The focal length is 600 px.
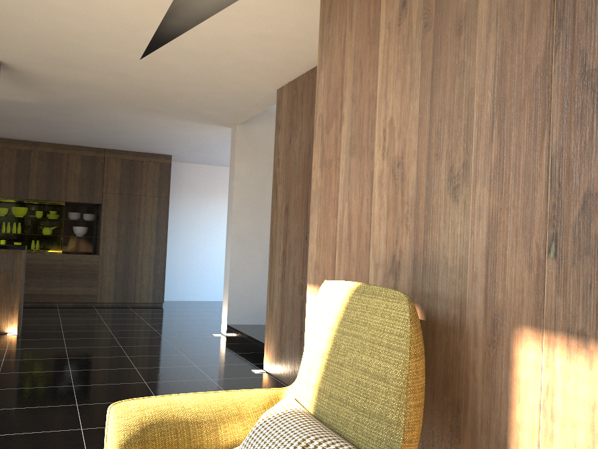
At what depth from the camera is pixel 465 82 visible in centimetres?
187

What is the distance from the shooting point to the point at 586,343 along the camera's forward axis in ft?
4.61

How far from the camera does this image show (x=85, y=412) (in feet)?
13.3

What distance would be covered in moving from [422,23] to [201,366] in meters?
4.37

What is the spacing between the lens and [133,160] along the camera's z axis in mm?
10392

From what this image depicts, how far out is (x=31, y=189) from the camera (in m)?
9.74

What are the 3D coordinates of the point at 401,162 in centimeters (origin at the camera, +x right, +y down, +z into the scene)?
(37, -23, 218)

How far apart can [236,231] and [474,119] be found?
5954 mm

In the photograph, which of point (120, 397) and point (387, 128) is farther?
point (120, 397)

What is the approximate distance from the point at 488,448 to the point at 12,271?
6.62 m

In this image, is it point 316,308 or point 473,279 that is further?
point 316,308

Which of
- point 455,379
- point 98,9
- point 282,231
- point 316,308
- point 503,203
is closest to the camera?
point 503,203

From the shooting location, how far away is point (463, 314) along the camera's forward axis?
5.95ft

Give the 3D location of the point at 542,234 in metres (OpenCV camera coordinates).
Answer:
(0.63, 0.03, 1.55)

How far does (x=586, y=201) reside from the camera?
4.68 feet

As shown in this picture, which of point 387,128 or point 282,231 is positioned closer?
point 387,128

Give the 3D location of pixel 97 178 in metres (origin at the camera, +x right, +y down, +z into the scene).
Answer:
(-3.45, -0.79, 10.15)

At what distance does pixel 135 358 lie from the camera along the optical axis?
592 cm

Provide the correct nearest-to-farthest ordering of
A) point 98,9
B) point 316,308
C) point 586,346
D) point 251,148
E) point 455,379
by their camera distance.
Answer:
1. point 586,346
2. point 455,379
3. point 316,308
4. point 98,9
5. point 251,148

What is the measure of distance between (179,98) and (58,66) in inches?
52.5

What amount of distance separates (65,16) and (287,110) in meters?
2.08

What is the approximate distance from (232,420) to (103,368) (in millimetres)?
3750

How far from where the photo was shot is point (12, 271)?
702 centimetres
